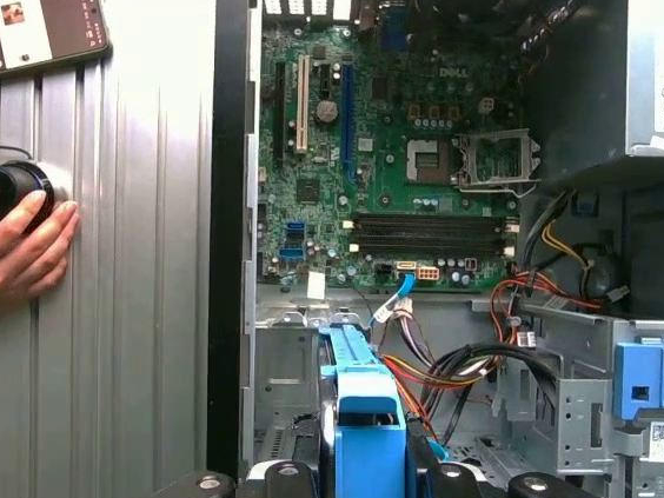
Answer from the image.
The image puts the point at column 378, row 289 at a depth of 0.44 m.
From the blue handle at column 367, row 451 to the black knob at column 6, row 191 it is 0.40 m.
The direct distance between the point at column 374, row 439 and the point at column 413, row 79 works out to 0.38 m.
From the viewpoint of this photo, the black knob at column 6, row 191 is 0.39 m away.
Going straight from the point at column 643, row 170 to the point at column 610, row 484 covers 0.22 m.
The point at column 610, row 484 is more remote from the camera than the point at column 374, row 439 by 0.15 m.
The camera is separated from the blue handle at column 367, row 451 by 0.13 m.
